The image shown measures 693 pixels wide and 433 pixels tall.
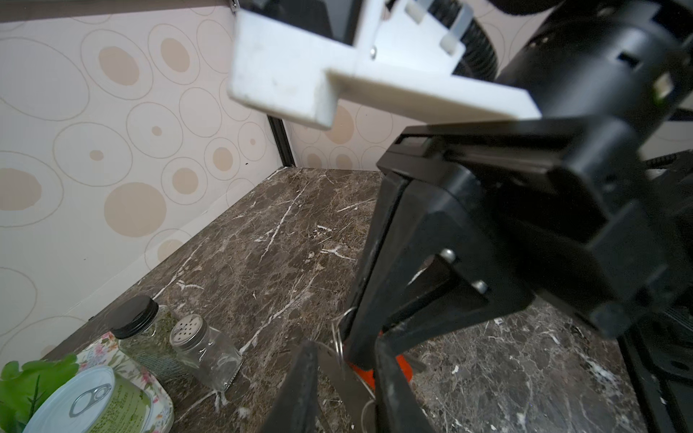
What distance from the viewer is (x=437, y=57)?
8.4cm

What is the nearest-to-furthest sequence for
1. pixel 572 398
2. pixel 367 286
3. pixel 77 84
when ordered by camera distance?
1. pixel 367 286
2. pixel 572 398
3. pixel 77 84

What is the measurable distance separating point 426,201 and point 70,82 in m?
0.602

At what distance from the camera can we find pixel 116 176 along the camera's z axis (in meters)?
0.459

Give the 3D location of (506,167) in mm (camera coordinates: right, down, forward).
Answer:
(48, -14, 71)

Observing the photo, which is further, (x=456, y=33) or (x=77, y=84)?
(x=77, y=84)

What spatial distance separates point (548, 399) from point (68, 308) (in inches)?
27.57

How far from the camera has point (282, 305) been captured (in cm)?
36.1

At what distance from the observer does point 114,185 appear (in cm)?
45.9

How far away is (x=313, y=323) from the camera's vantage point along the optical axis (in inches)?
12.94

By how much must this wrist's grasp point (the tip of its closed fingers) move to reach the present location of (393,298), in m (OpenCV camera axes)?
(0.021, -0.020, 0.004)

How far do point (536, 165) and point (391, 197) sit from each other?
0.169ft

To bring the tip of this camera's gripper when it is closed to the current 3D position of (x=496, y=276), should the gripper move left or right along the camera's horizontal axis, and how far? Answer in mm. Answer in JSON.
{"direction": "right", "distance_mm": 58}

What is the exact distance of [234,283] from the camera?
0.416 meters

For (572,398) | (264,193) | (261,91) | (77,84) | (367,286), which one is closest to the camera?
(261,91)

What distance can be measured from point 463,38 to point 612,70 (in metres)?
0.046

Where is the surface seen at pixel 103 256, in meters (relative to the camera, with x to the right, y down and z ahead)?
(-0.454, 0.069, 0.455)

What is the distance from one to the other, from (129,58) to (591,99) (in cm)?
65.7

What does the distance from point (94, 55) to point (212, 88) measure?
0.213 m

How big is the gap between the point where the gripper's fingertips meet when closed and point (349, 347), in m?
0.014

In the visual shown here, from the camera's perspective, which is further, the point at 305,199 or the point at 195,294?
the point at 305,199

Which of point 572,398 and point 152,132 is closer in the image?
point 572,398

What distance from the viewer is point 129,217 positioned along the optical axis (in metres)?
0.484

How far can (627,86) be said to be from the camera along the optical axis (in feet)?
0.245

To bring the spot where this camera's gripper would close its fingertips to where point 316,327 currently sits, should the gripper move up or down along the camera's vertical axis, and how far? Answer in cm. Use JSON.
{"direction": "down", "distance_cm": 8.7}

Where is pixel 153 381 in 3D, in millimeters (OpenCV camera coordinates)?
(-229, 186, 292)

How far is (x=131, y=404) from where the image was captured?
0.835 feet
